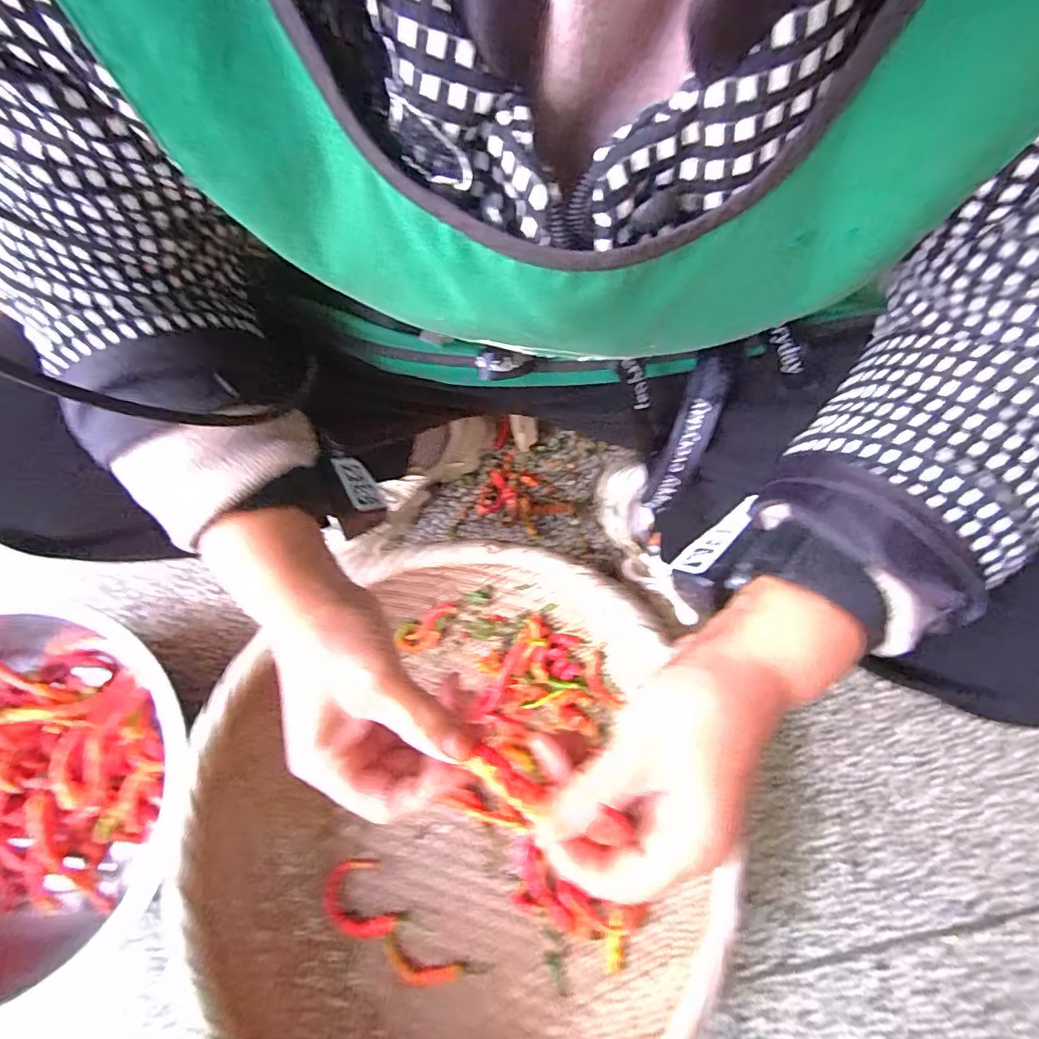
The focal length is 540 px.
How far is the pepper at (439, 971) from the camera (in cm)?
55.1
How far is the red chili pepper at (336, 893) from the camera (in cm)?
56.2
